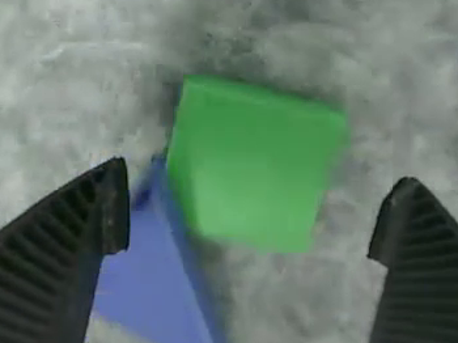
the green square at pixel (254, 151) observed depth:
13.1 cm.
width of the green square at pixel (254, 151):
3.6 cm.
